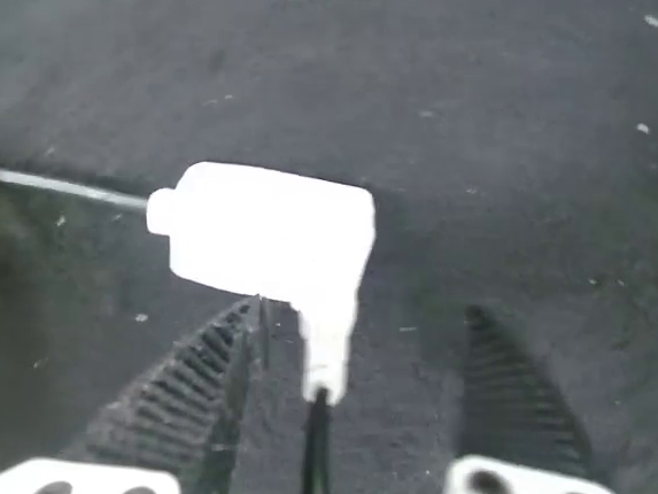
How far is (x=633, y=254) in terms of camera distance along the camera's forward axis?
0.15m

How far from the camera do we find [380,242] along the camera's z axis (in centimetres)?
15.2

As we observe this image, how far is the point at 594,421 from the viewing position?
0.608ft

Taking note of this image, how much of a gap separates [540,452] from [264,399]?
0.12 metres

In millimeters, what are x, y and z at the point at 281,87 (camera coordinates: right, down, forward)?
(-12, -40, 130)

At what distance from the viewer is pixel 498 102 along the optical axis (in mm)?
133

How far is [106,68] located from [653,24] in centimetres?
13.1

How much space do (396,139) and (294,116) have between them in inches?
1.08

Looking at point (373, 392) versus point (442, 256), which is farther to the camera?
point (373, 392)

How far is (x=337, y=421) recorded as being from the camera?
0.19 metres

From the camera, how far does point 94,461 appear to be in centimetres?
7.9

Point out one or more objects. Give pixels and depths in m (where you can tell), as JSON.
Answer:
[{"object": "white socket block", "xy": [265, 238], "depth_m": 0.133}, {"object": "white plug stub", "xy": [323, 359]}]

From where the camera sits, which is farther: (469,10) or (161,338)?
(161,338)

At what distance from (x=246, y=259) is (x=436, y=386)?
0.08 metres

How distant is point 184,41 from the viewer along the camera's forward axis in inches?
4.91

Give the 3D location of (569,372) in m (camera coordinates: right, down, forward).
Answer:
(0.078, 0.041, 0.175)

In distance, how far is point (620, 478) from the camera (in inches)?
7.83

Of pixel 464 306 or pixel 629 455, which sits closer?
pixel 464 306
